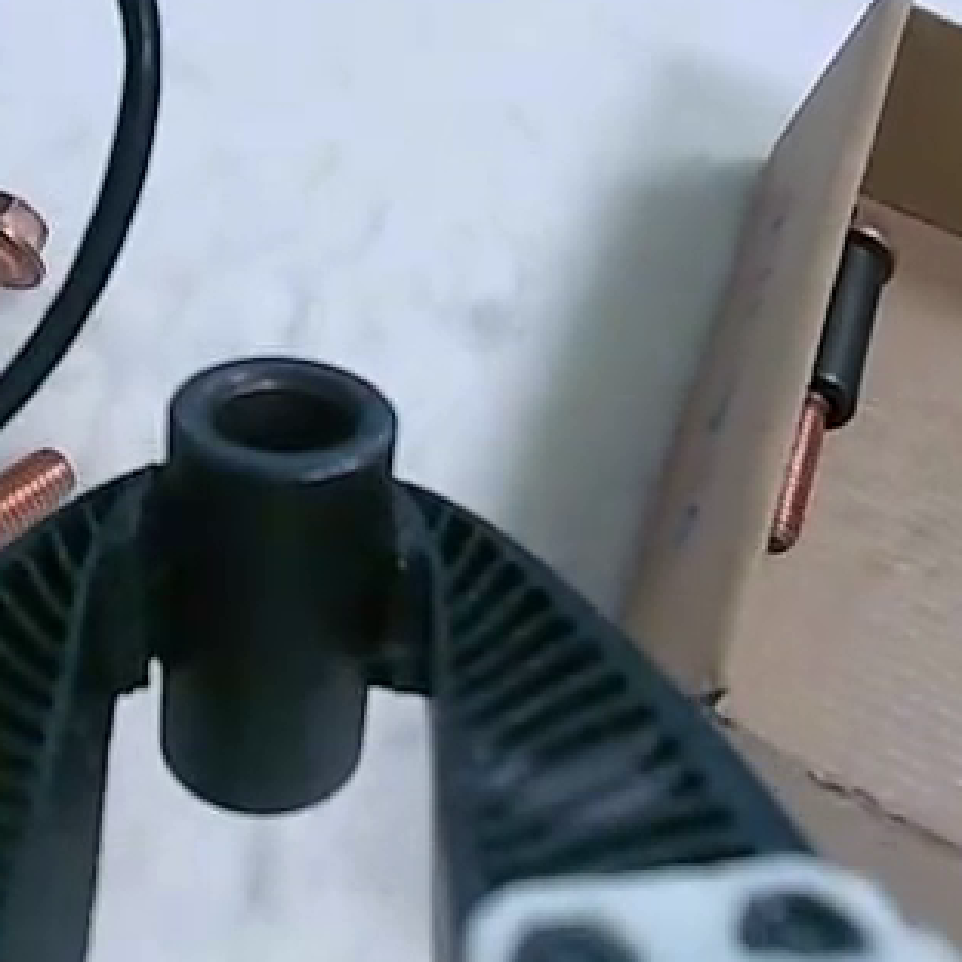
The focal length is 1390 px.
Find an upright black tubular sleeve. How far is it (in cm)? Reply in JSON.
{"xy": [279, 593], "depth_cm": 11.9}
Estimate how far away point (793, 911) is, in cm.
7.7
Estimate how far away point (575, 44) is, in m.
0.32
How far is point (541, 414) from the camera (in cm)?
26.1
